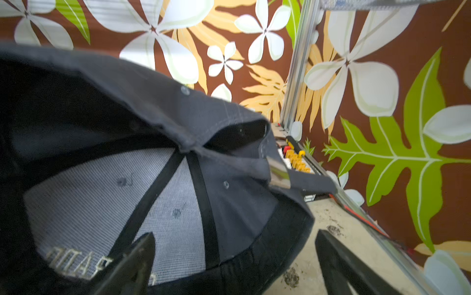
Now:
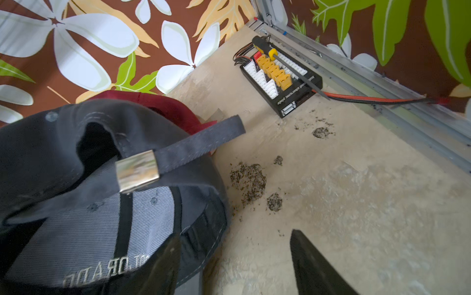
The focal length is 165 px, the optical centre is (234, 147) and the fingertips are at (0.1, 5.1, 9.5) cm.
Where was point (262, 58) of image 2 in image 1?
[291, 151]
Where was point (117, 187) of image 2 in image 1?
[269, 175]
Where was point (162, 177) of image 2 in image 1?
[287, 189]
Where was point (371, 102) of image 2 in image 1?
[368, 225]
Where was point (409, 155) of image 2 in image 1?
[404, 281]
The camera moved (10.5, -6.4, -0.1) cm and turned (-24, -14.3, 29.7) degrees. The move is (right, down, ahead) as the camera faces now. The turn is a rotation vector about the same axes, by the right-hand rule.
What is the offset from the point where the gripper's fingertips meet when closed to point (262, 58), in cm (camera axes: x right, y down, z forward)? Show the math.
Match in image 1: (291, 151)
Lens distortion: small
Without the rotation = (291, 151) rotated by (24, 14.3, -29.7) degrees = (325, 25)
Parallax in x = 325 - 262 = 63 px
Pixels from centre = 325 - 234 = 91 px
Depth = (focal length · move right - pixels from centre · move ahead) / parallax = (165 · 10.5 - 91 · (-0.1)) / 63 = (1732.5 - (-9.1)) / 63 = 1741.6 / 63 = 27.6 cm
Right of the camera ≈ 4.6 cm
Down from the camera ≈ -13.8 cm
Offset = (right, down, depth) - fingertips = (4.6, -13.8, 27.6) - (0.1, 5.1, 9.5) = (4.5, -18.9, 18.1) cm
Would closing now pinch that exact spot? no
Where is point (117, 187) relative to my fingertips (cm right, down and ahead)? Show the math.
Match in image 1: (269, 175)
Lens distortion: small
Without the rotation = (269, 175) rotated by (24, 14.3, -29.7) degrees = (308, 71)
Parallax in x = 308 - 117 = 191 px
Pixels from centre = 308 - 234 = 74 px
Depth = (focal length · move right - pixels from centre · move ahead) / parallax = (165 · 10.5 - 74 · (-0.1)) / 191 = (1732.5 - (-7.4)) / 191 = 1739.9 / 191 = 9.1 cm
Right of the camera = (x - centre x) · depth / focal length = (117 - 234) · 9.1 / 165 = -6.5 cm
Down from the camera = (y - centre y) · depth / focal length = (187 - 147) · 9.1 / 165 = 2.2 cm
Offset = (right, down, depth) - fingertips = (-6.5, 2.2, 9.1) - (0.1, 5.1, 9.5) = (-6.6, -2.9, -0.4) cm
Would closing now pinch that exact spot? no
